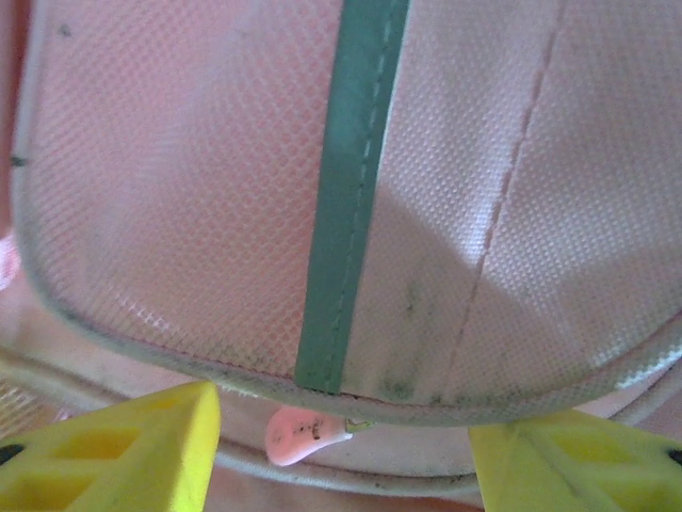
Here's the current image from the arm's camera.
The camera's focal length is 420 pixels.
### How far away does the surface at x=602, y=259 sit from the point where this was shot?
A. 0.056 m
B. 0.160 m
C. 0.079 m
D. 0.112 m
C

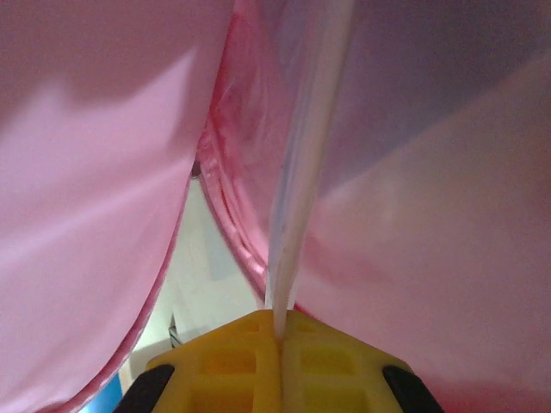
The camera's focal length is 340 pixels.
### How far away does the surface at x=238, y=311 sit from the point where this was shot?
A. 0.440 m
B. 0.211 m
A

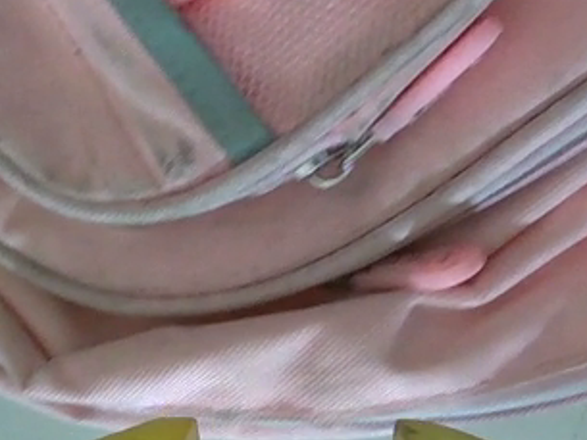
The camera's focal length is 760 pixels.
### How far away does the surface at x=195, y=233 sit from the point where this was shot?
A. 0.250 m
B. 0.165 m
B

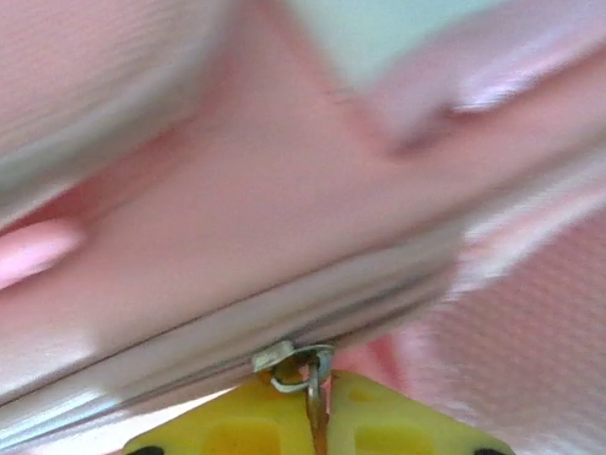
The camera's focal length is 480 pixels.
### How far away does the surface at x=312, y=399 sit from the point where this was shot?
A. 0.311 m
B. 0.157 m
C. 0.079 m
C

